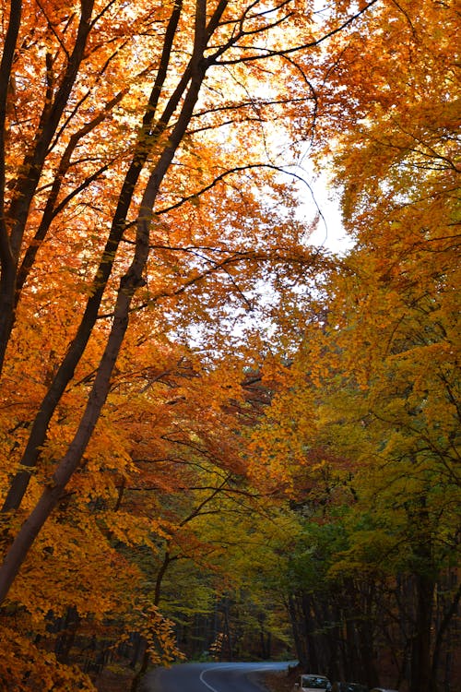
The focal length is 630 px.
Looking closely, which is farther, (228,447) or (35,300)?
(228,447)

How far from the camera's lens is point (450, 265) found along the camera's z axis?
9297 mm

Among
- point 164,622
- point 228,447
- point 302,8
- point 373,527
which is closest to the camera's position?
point 302,8

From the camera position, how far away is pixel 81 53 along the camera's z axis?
22.9 ft

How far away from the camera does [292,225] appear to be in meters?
8.80

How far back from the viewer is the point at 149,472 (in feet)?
43.6

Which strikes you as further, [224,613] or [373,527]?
[224,613]

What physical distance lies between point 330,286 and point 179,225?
3.22 metres

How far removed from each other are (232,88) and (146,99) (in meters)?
1.27

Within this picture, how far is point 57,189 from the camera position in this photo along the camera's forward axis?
8711 mm

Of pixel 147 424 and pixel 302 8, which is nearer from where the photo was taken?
pixel 302 8

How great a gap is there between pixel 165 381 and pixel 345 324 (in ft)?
16.9

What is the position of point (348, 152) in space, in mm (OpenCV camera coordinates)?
(1639, -2693, 8828)

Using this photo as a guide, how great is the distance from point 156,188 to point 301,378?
3.77m

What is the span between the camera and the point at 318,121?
847 cm

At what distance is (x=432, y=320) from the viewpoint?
38.8 ft

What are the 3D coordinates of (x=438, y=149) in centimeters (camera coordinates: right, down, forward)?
(354, -333, 1077)

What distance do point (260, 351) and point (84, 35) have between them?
439 cm

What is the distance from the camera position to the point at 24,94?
846 cm

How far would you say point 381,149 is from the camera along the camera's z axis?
8352mm

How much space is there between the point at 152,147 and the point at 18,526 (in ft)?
14.9

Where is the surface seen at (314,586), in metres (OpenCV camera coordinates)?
(2.64, 7.51, 19.80)

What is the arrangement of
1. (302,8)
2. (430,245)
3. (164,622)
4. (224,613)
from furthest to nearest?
(224,613) → (164,622) → (430,245) → (302,8)
